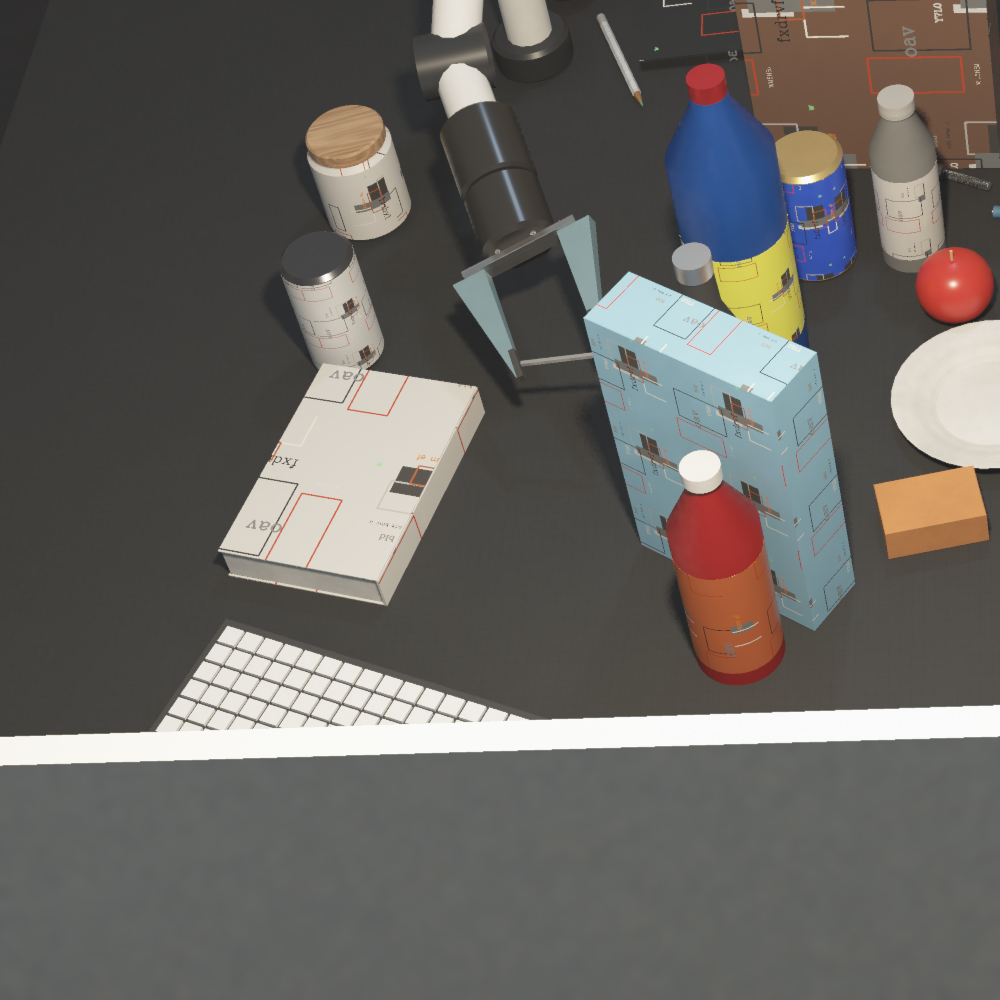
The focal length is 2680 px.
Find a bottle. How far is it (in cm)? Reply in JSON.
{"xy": [735, 205], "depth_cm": 209.4}
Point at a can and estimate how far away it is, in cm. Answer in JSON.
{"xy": [817, 204], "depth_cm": 225.4}
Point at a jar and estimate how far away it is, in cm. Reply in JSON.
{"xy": [357, 172], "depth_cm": 241.2}
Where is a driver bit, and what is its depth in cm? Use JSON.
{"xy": [556, 359], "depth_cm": 219.2}
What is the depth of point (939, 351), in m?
2.22
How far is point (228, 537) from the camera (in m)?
2.22
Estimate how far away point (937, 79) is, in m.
2.31
